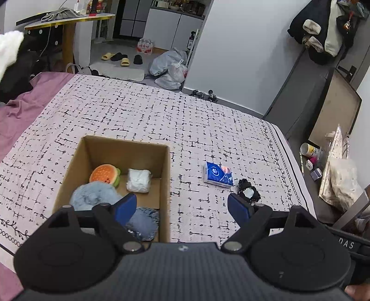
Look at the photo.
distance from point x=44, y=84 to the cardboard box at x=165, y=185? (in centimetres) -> I get 66.0 cm.
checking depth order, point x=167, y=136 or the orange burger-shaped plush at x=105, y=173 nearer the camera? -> That's the orange burger-shaped plush at x=105, y=173.
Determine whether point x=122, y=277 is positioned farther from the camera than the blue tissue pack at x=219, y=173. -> no
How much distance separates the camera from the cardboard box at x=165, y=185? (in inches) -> 10.0 in or so.
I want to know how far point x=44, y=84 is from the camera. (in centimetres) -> About 48.0 cm from the camera.
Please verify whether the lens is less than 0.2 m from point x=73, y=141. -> no
